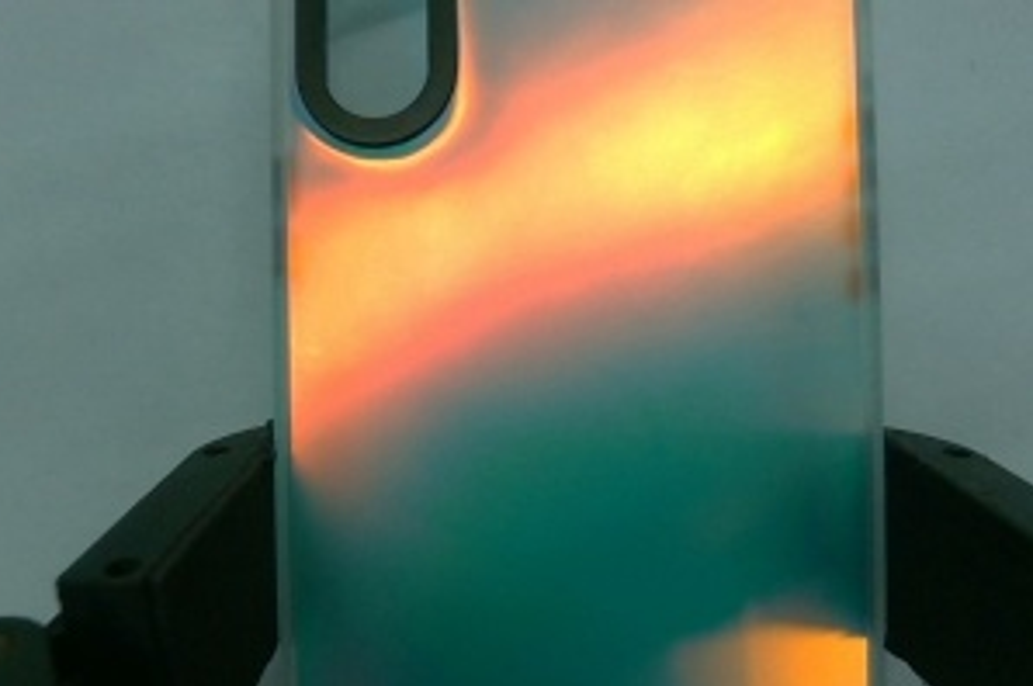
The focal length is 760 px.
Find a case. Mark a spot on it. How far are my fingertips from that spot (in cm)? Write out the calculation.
Where the fingertips would meet: pixel (577, 466), depth ≈ 11.4 cm
Case: pixel (577, 431), depth ≈ 7.9 cm
Ahead = object depth - fingertip depth = 7.9 - 11.4 = -3.5 cm
Right of the fingertips ≈ -0.3 cm
Down from the fingertips ≈ -0.6 cm
Distance = √(ahead² + right² + down²) = √((-3.5)² + (-0.3)² + (-0.6)²) = 3.6 cm
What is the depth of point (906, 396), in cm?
10.7
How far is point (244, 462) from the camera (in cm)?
7.8
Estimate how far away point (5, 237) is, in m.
0.102
